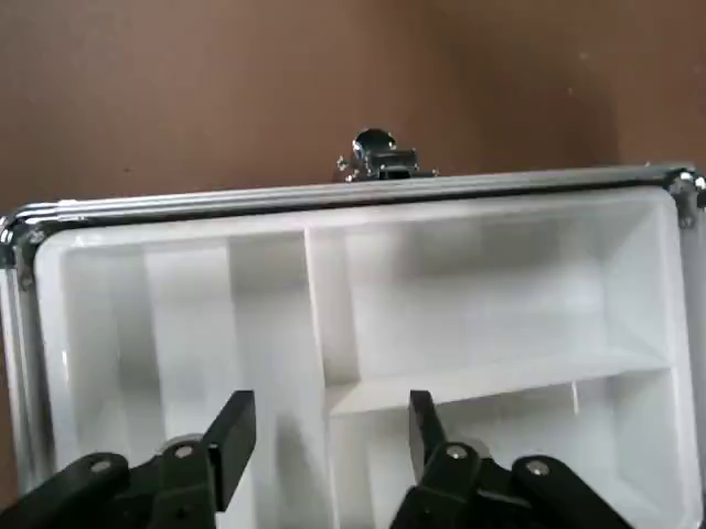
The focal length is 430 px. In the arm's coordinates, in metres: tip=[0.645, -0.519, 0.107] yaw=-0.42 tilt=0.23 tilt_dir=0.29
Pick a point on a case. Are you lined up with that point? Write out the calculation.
Case: pixel (523, 297)
Where the gripper would land: (326, 393)
Error right in the picture ≈ 0.091 m
Error up in the picture ≈ 0.039 m
Picture right, in the arm's axes = (cos(yaw), sin(yaw)) = (cos(-0.42), sin(-0.42)) = (0.913, -0.408)
Picture up, in the arm's axes = (-sin(yaw), cos(yaw)) = (0.408, 0.913)
Move = error right · picture right + error up · picture up = 0.091 · (0.913, -0.408) + 0.039 · (0.408, 0.913) = (0.099, -0.002) m
Goal = tip + move = (0.645, -0.519) + (0.099, -0.002) = (0.744, -0.521) m
Length of the move = √(0.099² + (-0.002)²) = 0.099 m
Lined up (within 0.02 m)? 0.099 ≥ 0.02, so no
